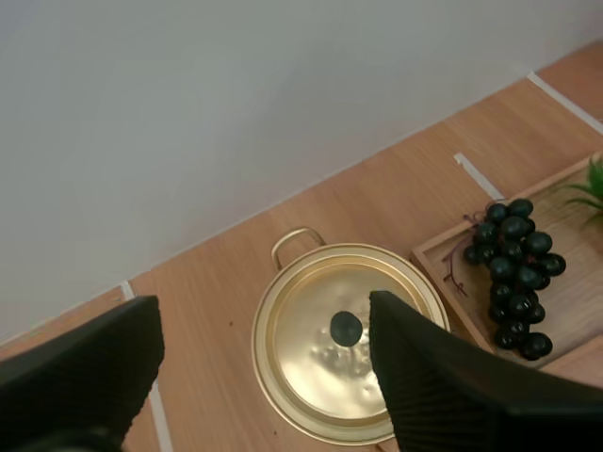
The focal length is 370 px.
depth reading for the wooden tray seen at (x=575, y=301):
35.9 cm
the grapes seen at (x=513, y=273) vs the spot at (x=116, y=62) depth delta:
7.5 cm
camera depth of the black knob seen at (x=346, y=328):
29.7 cm
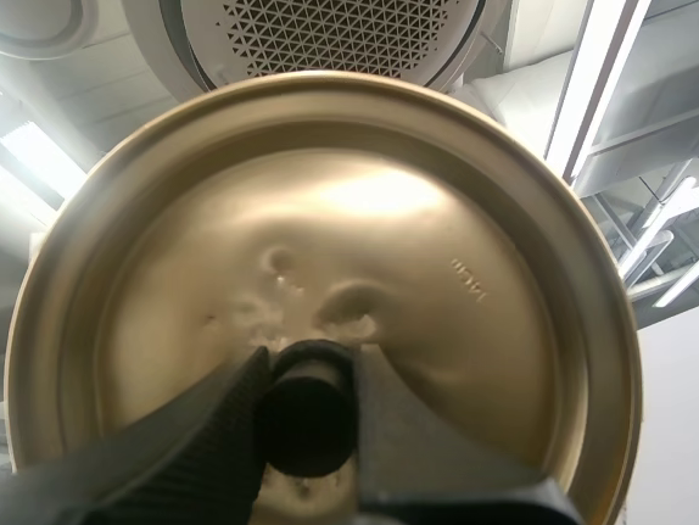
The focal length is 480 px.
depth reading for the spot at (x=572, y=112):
192.7 cm
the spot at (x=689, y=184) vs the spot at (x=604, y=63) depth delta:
160.6 cm
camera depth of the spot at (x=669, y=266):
440.9 cm
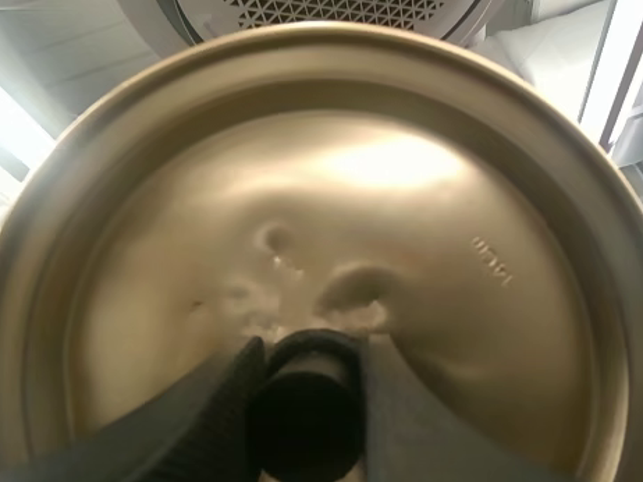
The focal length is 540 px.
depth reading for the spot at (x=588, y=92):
199.9 cm
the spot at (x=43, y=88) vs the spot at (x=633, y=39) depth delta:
67.3 cm
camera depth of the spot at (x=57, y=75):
235.0 cm
